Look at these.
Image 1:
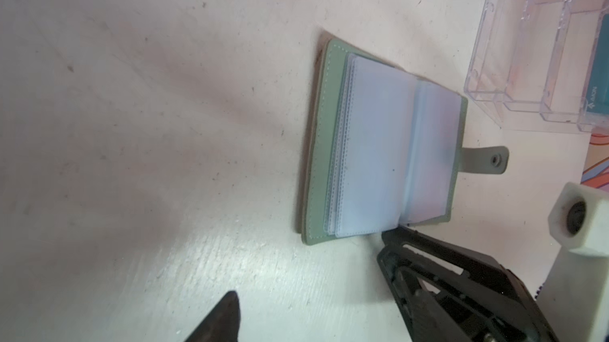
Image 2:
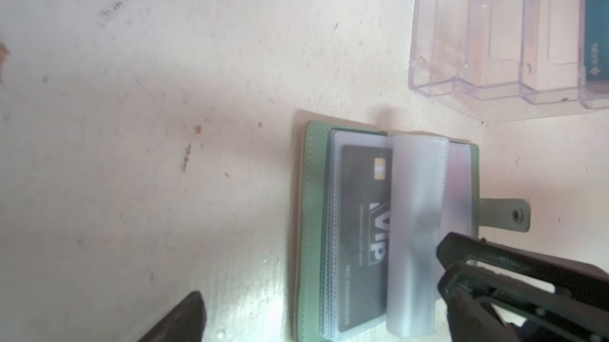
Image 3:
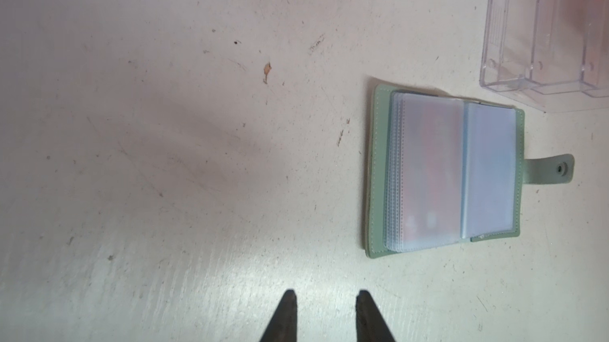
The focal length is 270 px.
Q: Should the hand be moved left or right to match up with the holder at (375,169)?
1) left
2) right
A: 2)
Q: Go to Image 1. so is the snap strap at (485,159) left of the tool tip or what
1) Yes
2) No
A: 2)
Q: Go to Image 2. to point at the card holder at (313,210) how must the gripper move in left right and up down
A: left 0.5 cm, then up 0.4 cm
